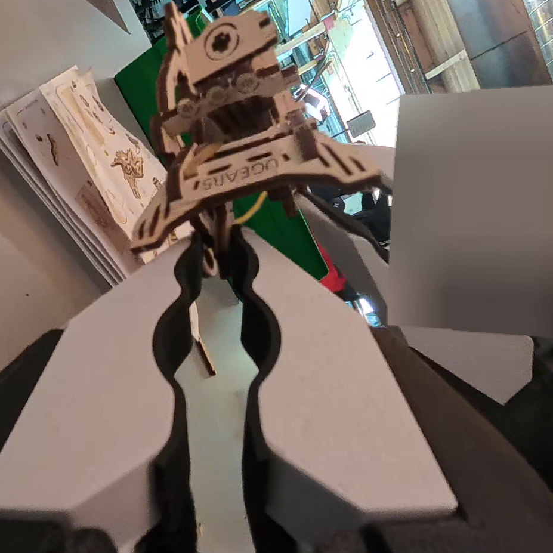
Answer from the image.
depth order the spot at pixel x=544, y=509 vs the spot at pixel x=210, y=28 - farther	The spot at pixel x=210, y=28.
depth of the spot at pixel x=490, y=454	74 mm.
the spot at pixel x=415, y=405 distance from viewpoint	81 mm.
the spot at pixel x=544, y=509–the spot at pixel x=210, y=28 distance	124 mm.
